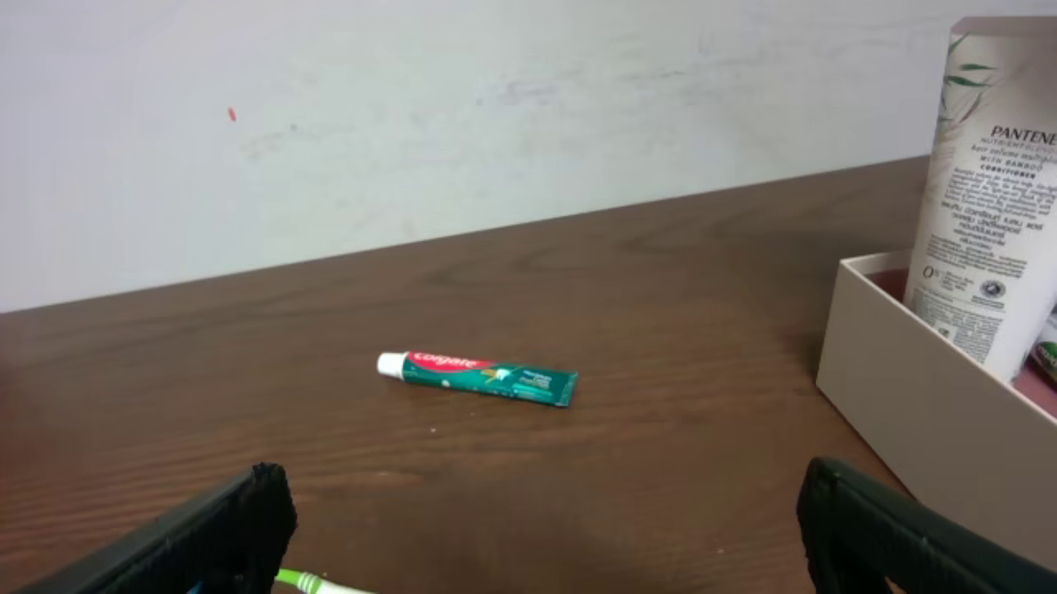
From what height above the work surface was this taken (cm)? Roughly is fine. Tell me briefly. The lens's height over the work surface is 25 cm.
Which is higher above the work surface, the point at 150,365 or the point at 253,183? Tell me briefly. The one that's higher is the point at 253,183.
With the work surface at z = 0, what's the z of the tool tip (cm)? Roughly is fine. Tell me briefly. To bring its tips level with the work surface, the hand must descend 17 cm.
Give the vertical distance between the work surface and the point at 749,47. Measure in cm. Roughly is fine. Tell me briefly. Relative to the work surface, the height of the point at 749,47 is 15 cm.
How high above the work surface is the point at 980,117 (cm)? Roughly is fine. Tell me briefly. Measured up from the work surface, the point at 980,117 is at 18 cm.
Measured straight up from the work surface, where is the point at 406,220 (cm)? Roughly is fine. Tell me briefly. Measured up from the work surface, the point at 406,220 is at 3 cm.
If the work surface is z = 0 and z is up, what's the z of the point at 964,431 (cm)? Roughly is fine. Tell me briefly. Measured up from the work surface, the point at 964,431 is at 7 cm.
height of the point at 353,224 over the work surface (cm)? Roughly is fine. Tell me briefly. Relative to the work surface, the height of the point at 353,224 is 3 cm.
